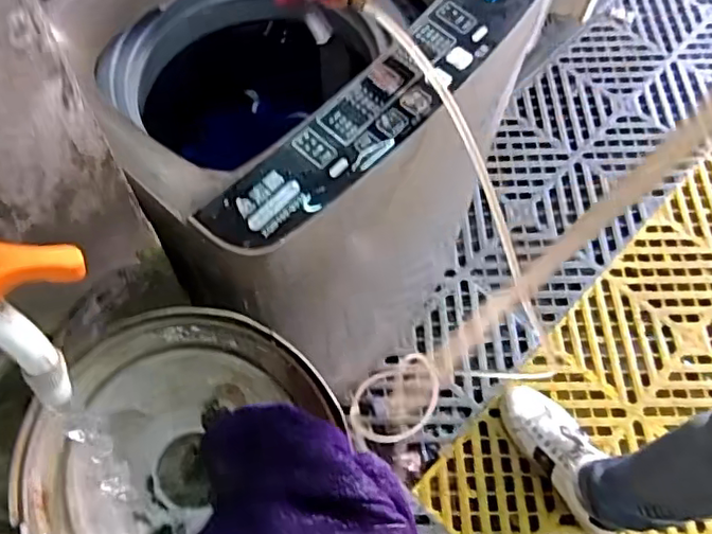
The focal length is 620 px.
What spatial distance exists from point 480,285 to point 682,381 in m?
0.414

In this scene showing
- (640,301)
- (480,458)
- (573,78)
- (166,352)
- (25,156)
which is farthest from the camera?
(573,78)

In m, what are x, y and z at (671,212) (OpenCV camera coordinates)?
(0.682, -0.123, 1.457)

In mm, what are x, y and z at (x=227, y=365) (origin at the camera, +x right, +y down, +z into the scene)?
(-103, 77, 486)

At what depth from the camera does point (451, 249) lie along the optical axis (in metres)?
1.352

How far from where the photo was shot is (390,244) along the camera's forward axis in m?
1.330

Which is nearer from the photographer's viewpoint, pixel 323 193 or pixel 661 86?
pixel 323 193

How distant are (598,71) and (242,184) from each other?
53.88 inches

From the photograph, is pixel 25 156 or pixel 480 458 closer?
pixel 25 156

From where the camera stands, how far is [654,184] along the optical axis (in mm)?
1494

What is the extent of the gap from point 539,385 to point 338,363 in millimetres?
385

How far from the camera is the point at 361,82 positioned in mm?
565

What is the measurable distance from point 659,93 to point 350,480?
5.180ft

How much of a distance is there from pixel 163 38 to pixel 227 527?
0.633 meters

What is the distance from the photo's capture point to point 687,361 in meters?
1.317

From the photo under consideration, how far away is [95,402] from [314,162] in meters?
0.262

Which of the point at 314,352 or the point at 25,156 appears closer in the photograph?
the point at 25,156

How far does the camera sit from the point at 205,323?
45.9 centimetres

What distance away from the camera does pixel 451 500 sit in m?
1.174

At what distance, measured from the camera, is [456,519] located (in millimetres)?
1163

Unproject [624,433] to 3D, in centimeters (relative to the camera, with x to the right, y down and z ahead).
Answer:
(48.6, 30.5, 122.9)

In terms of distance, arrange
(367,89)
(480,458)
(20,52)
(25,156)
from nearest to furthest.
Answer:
(20,52) → (25,156) → (367,89) → (480,458)

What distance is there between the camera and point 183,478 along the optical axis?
49.0cm
